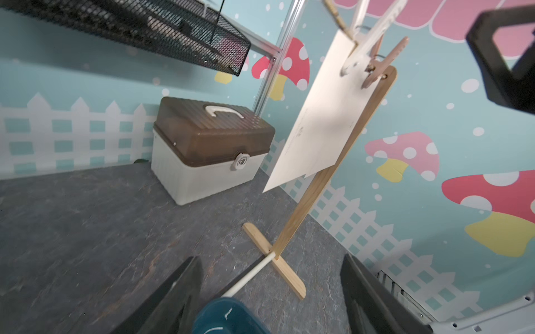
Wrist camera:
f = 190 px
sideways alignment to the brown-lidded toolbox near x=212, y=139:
left 5.3 in
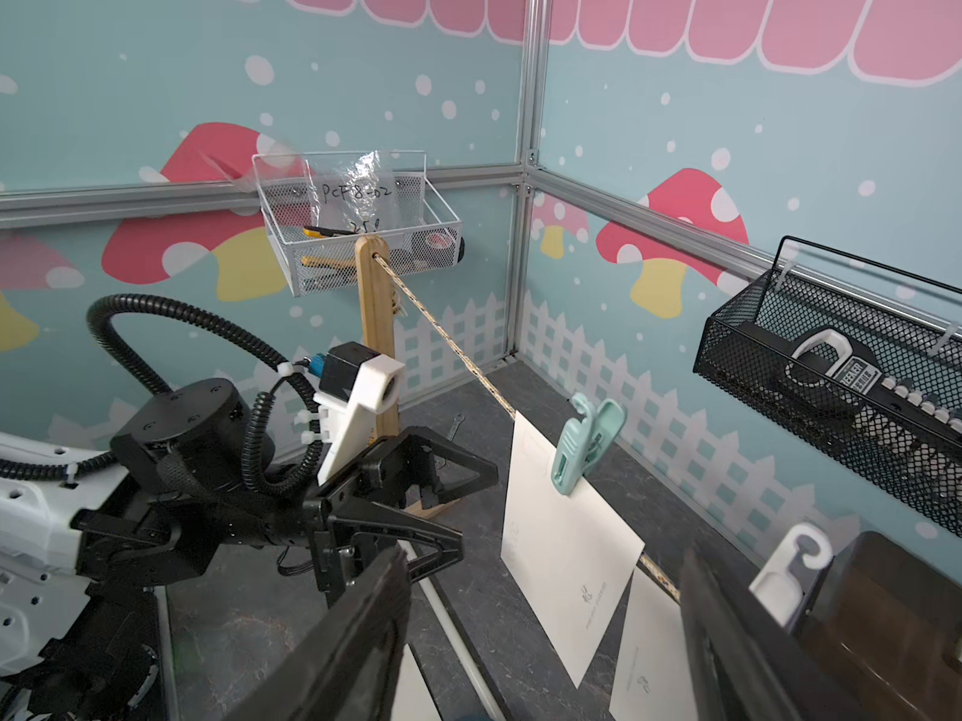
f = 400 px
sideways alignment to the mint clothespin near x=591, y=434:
right 0.9 in
